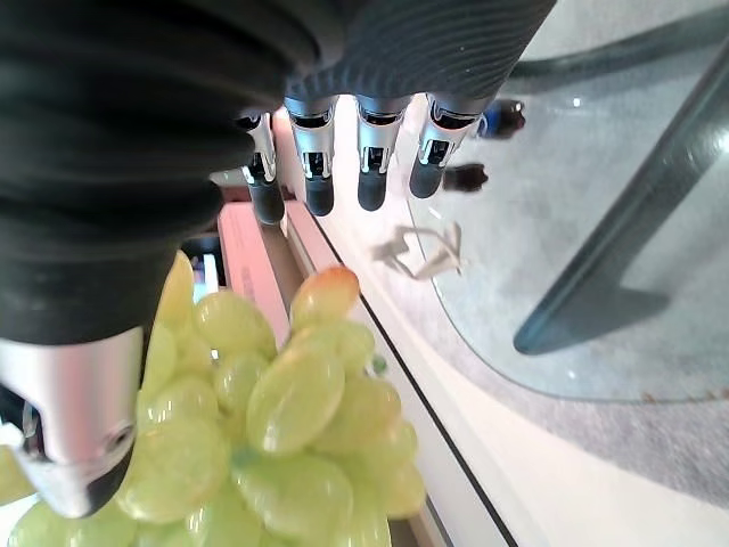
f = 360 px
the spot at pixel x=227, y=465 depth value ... 0.073 metres
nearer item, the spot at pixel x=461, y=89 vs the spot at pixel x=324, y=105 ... the spot at pixel x=461, y=89
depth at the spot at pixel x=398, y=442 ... 0.085 metres
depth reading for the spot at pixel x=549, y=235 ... 0.604 metres
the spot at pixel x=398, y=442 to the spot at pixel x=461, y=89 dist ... 0.089 metres
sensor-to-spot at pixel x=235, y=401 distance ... 0.080 metres
